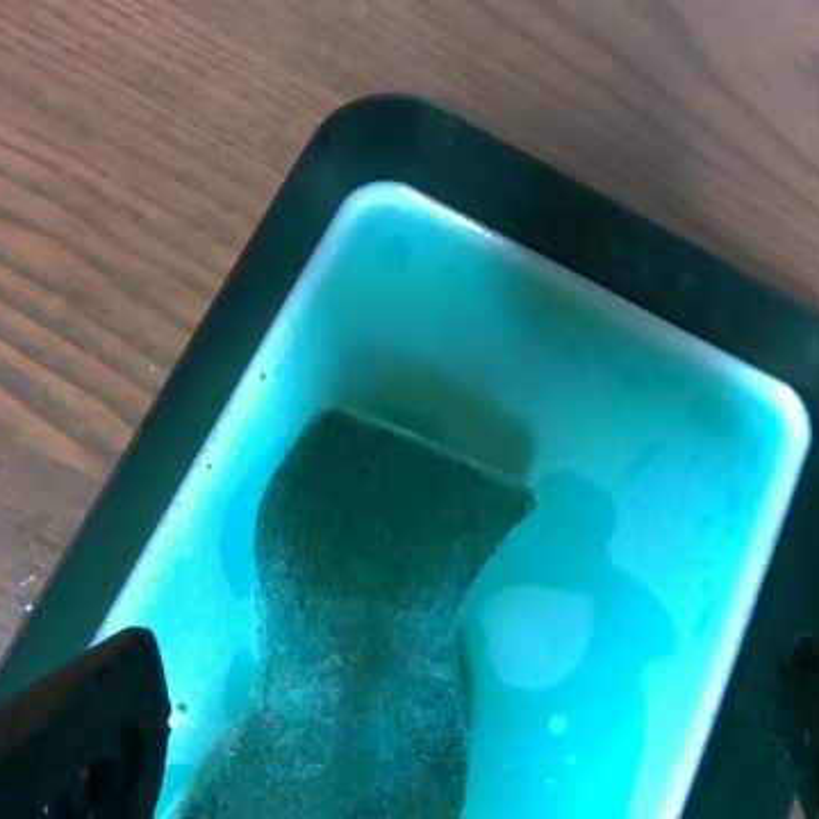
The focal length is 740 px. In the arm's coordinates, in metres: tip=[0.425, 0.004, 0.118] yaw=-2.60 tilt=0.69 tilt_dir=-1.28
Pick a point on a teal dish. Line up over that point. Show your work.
Teal dish: pixel (453, 299)
Going straight down, the gripper lands at: (391, 619)
Error right in the image ≈ 0.018 m
Error up in the image ≈ 0.094 m
Image right, in the arm's axes = (cos(yaw), sin(yaw)) = (cos(-2.60), sin(-2.60)) = (-0.857, -0.516)
Image up, in the arm's axes = (-sin(yaw), cos(yaw)) = (0.516, -0.857)
Move = error right × image right + error up × image up = 0.018 × (-0.857, -0.516) + 0.094 × (0.516, -0.857) = (0.033, -0.090) m
Goal = tip + move = (0.425, 0.004) + (0.033, -0.090) = (0.458, -0.086) m
Distance to move = √(0.033² + (-0.090)²) = 0.096 m
Already lined up (within 0.02 m)? 0.096 ≥ 0.02, so no
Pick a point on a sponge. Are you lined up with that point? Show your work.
Sponge: pixel (387, 515)
Going straight down, the gripper lands at: (391, 619)
Error right in the image ≈ -0.002 m
Error up in the image ≈ 0.026 m
Image right, in the arm's axes = (cos(yaw), sin(yaw)) = (cos(-2.60), sin(-2.60)) = (-0.857, -0.516)
Image up, in the arm's axes = (-sin(yaw), cos(yaw)) = (0.516, -0.857)
Move = error right × image right + error up × image up = -0.002 × (-0.857, -0.516) + 0.026 × (0.516, -0.857) = (0.015, -0.021) m
Goal = tip + move = (0.425, 0.004) + (0.015, -0.021) = (0.440, -0.017) m
Distance to move = √(0.015² + (-0.021)²) = 0.026 m
Lined up (within 0.02 m)? 0.026 ≥ 0.02, so no
